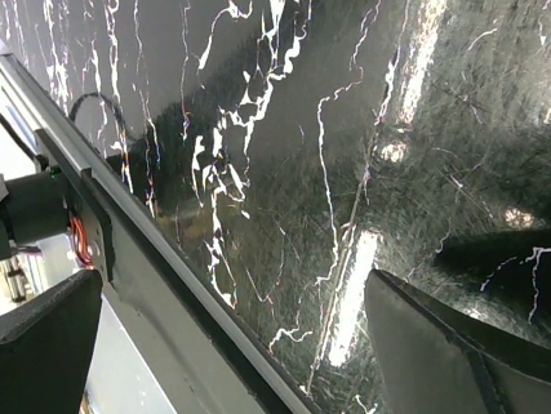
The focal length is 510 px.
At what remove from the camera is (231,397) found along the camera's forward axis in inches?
11.59

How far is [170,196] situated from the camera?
0.960 feet

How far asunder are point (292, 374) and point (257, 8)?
0.159 m

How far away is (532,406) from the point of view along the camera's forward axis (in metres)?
0.068

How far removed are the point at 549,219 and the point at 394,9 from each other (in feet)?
0.216

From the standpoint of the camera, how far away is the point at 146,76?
27.6cm

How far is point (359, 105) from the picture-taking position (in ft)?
0.512

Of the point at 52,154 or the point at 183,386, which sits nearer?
the point at 183,386

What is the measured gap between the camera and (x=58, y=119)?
45.9cm

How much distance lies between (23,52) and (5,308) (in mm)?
1060

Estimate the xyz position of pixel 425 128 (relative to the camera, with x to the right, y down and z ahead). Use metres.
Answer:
(0.040, -0.021, 0.139)

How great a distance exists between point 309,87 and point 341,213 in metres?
0.044

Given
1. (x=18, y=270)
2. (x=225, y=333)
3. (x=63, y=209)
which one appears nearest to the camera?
(x=225, y=333)

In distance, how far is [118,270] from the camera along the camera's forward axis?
1.384 ft

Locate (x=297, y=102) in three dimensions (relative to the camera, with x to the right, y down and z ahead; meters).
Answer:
(0.007, -0.037, 0.179)

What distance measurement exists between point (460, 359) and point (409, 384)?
0.029 m

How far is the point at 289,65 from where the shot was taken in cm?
17.7

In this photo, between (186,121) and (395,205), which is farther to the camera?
(186,121)

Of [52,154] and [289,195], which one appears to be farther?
[52,154]

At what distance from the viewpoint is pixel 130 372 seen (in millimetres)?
486

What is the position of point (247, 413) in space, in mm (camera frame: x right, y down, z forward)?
(-16, 117, 283)

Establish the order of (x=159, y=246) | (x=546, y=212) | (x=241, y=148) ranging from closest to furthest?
(x=546, y=212) → (x=241, y=148) → (x=159, y=246)
